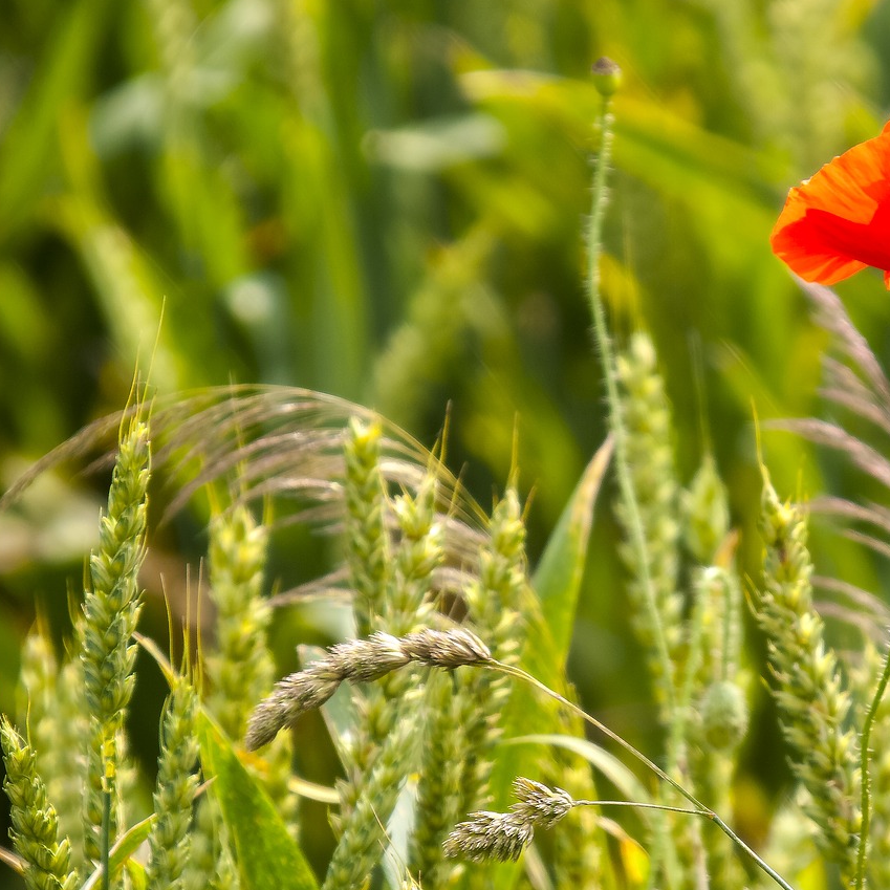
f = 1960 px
How much is the width of the green leaf near [550, 617]? (in centimeters)

1.5

